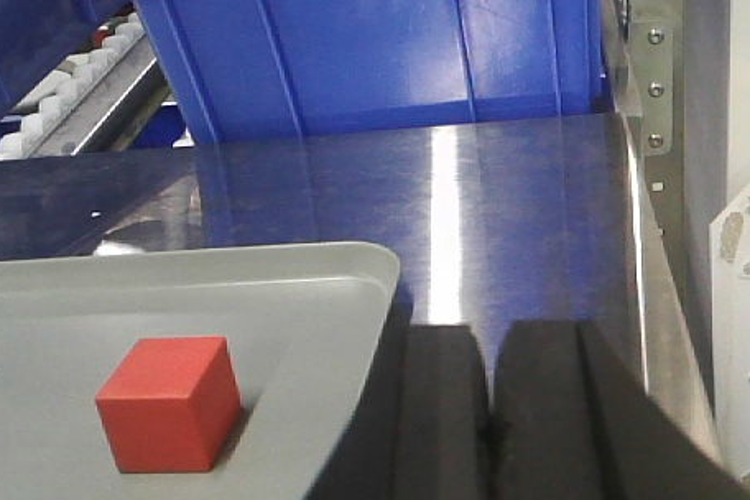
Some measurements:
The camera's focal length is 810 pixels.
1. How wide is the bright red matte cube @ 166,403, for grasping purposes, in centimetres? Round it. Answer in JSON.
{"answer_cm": 5}
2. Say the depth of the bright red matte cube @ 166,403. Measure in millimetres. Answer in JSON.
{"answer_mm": 307}
